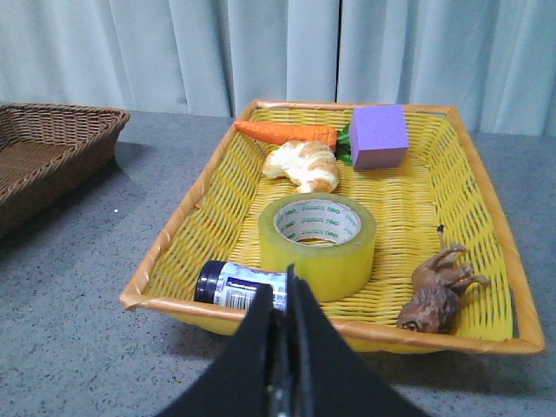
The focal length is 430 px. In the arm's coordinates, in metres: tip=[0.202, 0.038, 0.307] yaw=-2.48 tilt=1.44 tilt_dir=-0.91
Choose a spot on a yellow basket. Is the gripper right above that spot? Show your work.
Yellow basket: pixel (499, 261)
Where the gripper would land: below the image
Gap right in the image: about 0.169 m
Gap up in the image: about 0.193 m
Image right, in the arm's axes = (cos(yaw), sin(yaw)) = (cos(-2.48), sin(-2.48)) = (-0.789, -0.614)
Image up, in the arm's axes = (-sin(yaw), cos(yaw)) = (0.614, -0.789)
Move = gap right * image right + gap up * image up = 0.169 * (-0.789, -0.614) + 0.193 * (0.614, -0.789) = (-0.015, -0.256) m
Goal = tip + move = (0.202, 0.038) + (-0.015, -0.256) = (0.187, -0.218) m
Length of the move = sqrt((-0.015)^2 + (-0.256)^2) = 0.256 m
Lined up (within 0.02 m)? 0.256 >= 0.02, so no
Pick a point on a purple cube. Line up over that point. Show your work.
Purple cube: pixel (380, 135)
Where the gripper would land: below the image
Gap right in the image: about 0.117 m
Gap up in the image: about 0.406 m
Image right, in the arm's axes = (cos(yaw), sin(yaw)) = (cos(-2.48), sin(-2.48)) = (-0.789, -0.614)
Image up, in the arm's axes = (-sin(yaw), cos(yaw)) = (0.614, -0.789)
Move = gap right * image right + gap up * image up = 0.117 * (-0.789, -0.614) + 0.406 * (0.614, -0.789) = (0.157, -0.392) m
Goal = tip + move = (0.202, 0.038) + (0.157, -0.392) = (0.359, -0.354) m
Length of the move = sqrt(0.157^2 + (-0.392)^2) = 0.422 m
Lined up before moving (within 0.02 m)? 0.422 >= 0.02, so no
